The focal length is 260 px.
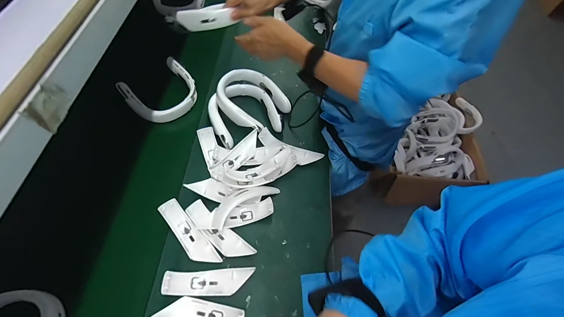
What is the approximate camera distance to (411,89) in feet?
1.364

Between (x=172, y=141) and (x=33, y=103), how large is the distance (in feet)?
2.059

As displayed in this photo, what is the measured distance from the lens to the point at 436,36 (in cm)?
36.1

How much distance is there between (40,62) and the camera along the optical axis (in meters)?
0.254

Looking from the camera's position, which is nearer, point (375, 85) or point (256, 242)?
point (375, 85)

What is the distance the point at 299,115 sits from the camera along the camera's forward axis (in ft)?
2.656

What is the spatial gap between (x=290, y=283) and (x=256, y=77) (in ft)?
1.923

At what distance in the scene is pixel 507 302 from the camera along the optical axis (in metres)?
0.188

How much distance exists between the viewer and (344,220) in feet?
3.352

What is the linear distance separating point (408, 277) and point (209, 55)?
897 mm

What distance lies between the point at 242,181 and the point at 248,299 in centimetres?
26.6

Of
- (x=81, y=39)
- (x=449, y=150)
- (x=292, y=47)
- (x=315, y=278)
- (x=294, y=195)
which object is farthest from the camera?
(x=449, y=150)

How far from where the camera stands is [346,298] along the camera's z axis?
30.2cm

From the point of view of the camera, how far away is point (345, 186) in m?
0.776

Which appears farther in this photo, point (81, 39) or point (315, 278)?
point (315, 278)

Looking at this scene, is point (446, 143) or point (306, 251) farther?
point (446, 143)

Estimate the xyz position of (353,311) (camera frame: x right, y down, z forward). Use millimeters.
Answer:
(79, 168, 288)

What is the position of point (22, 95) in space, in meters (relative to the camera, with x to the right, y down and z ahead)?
(-0.237, -0.058, 0.239)

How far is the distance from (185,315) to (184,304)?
20 millimetres

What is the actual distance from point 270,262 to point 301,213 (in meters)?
0.141

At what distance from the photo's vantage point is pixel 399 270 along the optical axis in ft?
1.041

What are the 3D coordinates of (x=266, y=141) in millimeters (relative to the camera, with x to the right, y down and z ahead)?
(-43, -48, 732)

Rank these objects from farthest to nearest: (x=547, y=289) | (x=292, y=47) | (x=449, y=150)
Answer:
1. (x=449, y=150)
2. (x=292, y=47)
3. (x=547, y=289)
